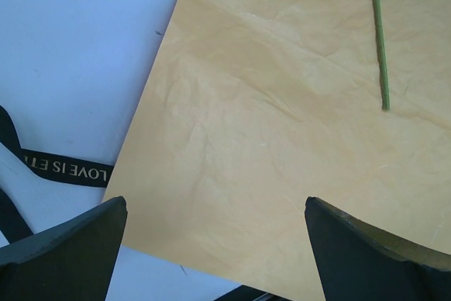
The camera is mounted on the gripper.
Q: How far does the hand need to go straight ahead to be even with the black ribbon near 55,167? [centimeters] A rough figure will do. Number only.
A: 9
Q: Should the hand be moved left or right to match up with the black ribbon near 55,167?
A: left
